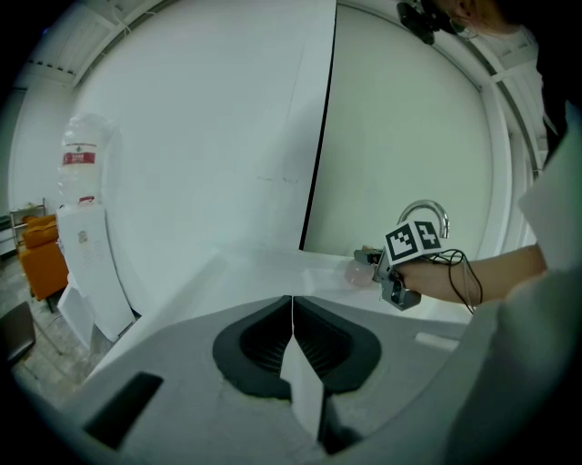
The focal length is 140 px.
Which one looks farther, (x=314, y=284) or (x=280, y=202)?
(x=280, y=202)

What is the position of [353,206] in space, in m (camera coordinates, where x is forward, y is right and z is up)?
(0.532, 0.253, 0.101)

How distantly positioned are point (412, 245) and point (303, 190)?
27.7 centimetres

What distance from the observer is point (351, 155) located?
0.485 meters

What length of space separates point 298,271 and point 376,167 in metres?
0.518

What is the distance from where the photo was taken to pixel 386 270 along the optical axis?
0.221 metres

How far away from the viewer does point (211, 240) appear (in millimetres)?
400

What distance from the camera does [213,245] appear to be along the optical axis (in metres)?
0.396

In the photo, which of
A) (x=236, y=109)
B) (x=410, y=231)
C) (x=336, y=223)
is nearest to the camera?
(x=410, y=231)

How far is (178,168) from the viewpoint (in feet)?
1.145

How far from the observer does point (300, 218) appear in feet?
1.239

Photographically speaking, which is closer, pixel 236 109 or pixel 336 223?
pixel 236 109

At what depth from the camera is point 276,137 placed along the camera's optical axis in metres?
0.326

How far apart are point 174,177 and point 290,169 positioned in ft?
1.268

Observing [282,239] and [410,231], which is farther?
[282,239]

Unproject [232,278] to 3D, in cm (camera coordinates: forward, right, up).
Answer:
(31.1, -14.5, -11.6)

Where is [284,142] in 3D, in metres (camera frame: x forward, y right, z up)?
(0.329, -0.020, 0.238)

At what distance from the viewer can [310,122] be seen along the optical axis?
31.3cm

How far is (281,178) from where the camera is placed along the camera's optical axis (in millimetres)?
353

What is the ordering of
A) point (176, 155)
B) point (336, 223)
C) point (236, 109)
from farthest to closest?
point (336, 223)
point (176, 155)
point (236, 109)

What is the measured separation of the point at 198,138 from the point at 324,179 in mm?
458

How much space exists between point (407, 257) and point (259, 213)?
351 millimetres

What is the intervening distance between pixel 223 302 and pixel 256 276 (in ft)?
0.356
